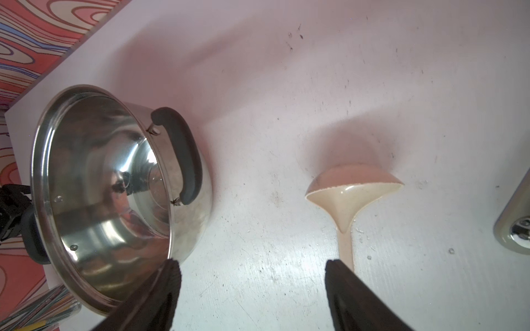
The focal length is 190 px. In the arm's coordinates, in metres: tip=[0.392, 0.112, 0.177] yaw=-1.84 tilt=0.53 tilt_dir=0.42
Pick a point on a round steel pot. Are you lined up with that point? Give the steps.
Round steel pot: pixel (122, 184)
Going straight down, the gripper lands at: (300, 197)
Error right in the picture ~ -0.331 m
Error up in the picture ~ -0.002 m
Picture right, in the arm's axes = (cos(yaw), sin(yaw)) = (cos(-1.84), sin(-1.84)) = (-0.266, -0.964)
Picture up, in the arm's axes = (-sin(yaw), cos(yaw)) = (0.964, -0.266)
Move = error right * picture right + error up * picture up = -0.331 * (-0.266, -0.964) + (-0.002) * (0.964, -0.266) = (0.086, 0.320) m
Goal = tip + move = (0.392, 0.112) + (0.086, 0.320) = (0.478, 0.432) m
Distance to move = sqrt(0.086**2 + 0.320**2) = 0.331 m
Lined up (within 0.02 m)? 0.331 >= 0.02, so no
